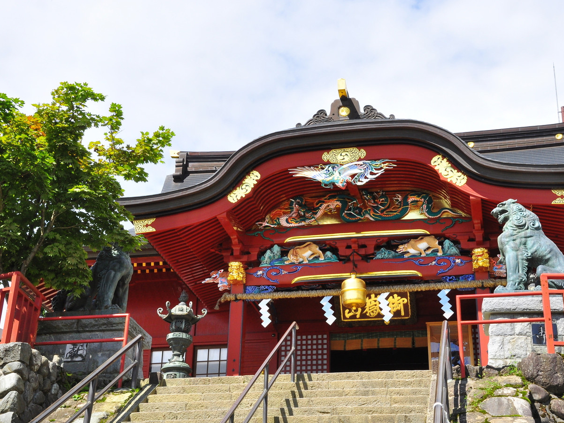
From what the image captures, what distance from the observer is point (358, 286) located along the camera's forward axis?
12.4m

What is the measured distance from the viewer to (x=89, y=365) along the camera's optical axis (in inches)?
403

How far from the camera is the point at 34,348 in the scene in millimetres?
10377

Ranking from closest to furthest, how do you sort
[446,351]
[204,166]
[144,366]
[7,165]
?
[446,351]
[7,165]
[144,366]
[204,166]

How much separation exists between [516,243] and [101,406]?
6061 mm

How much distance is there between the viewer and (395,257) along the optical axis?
13.3 m

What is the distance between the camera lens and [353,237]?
13.3 meters

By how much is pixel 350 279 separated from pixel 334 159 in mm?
2194

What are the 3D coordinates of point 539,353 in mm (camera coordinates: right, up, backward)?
(2977, -1643, -8205)

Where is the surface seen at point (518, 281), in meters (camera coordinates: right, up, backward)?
(3.25, -0.97, -9.79)

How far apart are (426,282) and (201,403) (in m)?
5.76

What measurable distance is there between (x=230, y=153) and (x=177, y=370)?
8.89 m

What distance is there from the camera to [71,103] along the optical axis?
418 inches

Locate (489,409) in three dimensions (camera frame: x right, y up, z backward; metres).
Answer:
(2.18, -2.07, -7.46)

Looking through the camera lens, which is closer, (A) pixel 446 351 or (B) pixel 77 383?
(A) pixel 446 351

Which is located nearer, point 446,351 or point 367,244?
point 446,351

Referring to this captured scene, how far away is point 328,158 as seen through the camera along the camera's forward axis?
1295cm

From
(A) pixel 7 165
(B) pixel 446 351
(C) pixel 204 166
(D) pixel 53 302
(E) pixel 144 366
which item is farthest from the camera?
(C) pixel 204 166

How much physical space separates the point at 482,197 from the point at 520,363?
4410mm

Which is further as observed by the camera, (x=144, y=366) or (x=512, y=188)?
(x=144, y=366)

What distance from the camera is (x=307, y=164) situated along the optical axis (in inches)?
513

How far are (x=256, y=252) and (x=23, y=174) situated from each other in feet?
16.7

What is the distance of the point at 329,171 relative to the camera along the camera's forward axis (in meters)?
12.9
